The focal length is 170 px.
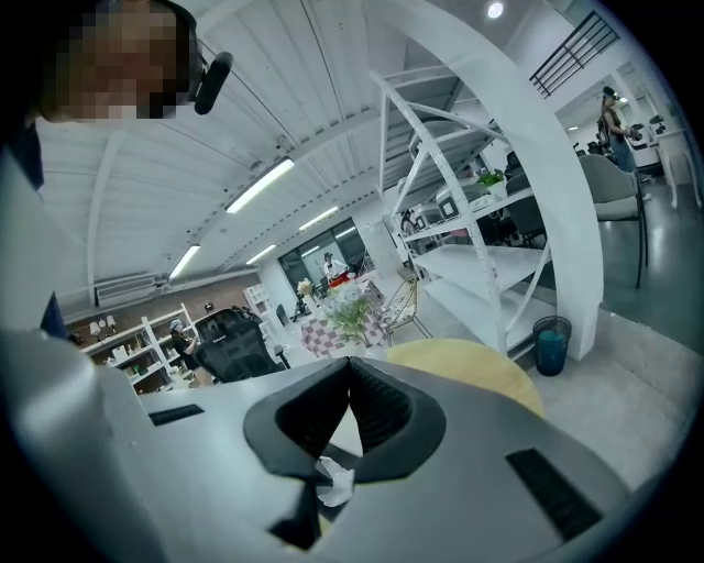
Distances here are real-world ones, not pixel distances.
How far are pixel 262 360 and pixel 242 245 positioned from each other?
429.2 cm

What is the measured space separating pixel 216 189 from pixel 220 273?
10.601 feet

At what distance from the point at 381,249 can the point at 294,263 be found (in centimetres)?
259.5

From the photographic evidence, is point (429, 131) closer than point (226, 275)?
Yes

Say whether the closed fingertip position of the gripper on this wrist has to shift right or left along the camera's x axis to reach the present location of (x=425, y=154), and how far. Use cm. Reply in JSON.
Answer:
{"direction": "right", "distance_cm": 38.8}

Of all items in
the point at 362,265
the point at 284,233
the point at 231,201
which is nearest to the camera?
the point at 231,201

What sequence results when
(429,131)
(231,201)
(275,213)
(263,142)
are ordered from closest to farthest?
(429,131)
(263,142)
(231,201)
(275,213)

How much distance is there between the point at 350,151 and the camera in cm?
261.6

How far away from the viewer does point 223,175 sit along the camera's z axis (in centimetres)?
171.0

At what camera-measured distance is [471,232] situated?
675mm

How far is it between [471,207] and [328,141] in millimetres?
2125

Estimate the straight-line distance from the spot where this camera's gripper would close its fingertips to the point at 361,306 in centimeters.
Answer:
35.2

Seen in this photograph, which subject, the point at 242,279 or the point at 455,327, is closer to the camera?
the point at 455,327

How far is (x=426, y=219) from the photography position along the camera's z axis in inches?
61.13

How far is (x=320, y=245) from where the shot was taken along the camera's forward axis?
4.629 meters

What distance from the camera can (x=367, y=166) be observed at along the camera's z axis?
3.458 metres

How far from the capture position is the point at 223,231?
9.733ft

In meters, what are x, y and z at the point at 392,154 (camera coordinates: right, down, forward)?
(0.396, -1.211, 1.390)

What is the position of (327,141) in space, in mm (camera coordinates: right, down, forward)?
(-342, -1897, 1915)

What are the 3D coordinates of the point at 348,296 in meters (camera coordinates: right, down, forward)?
(-0.010, 0.050, 0.438)

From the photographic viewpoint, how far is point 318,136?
1.912 metres

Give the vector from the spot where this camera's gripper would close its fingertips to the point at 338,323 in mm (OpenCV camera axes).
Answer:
(-33, 81, 365)

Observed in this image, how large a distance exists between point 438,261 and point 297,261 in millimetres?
3816

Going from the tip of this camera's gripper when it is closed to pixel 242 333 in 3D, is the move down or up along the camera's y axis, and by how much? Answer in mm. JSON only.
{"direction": "down", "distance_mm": 336}

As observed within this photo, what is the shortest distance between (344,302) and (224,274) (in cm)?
512.7

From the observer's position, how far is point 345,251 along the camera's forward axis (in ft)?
15.924

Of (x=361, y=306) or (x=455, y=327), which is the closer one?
(x=361, y=306)
